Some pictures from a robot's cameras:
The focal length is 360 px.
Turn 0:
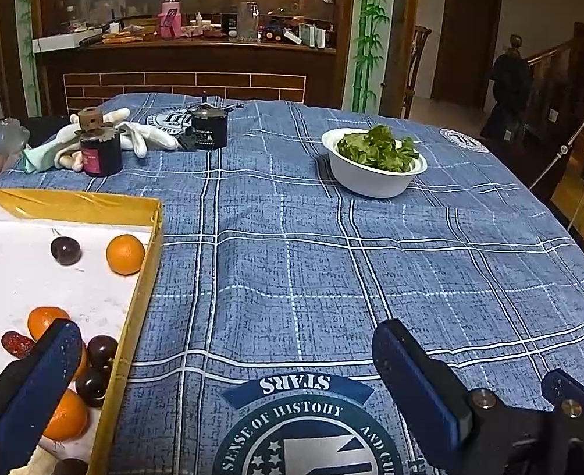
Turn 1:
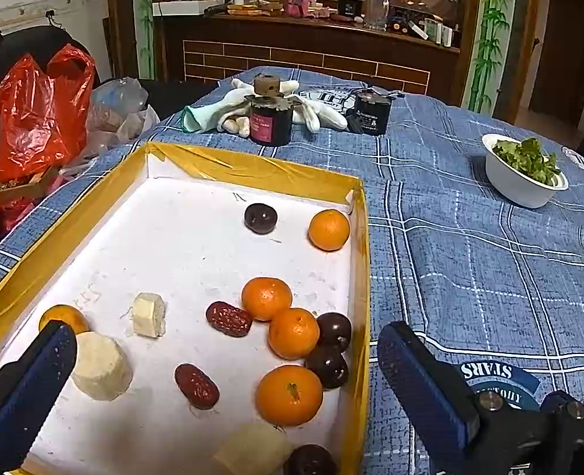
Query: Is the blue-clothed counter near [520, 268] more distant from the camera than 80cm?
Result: no
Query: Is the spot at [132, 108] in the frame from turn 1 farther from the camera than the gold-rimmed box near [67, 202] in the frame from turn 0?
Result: yes
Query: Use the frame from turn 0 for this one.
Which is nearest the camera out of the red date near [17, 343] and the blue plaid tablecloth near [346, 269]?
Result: red date
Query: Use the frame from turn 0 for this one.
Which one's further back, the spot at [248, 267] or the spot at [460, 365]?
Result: spot at [248, 267]
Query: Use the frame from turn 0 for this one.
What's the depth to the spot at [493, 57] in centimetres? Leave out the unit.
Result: 396.3
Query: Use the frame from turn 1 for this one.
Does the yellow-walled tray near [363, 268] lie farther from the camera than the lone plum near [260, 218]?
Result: no
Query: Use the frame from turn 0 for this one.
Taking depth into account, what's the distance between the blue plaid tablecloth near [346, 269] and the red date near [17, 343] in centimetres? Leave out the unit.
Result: 28.7
